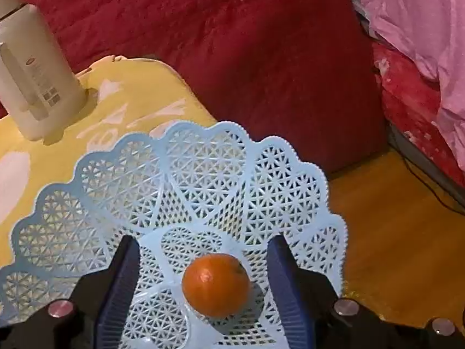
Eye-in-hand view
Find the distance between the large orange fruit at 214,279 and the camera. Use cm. 17.4 cm
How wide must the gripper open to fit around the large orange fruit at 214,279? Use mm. 37 mm
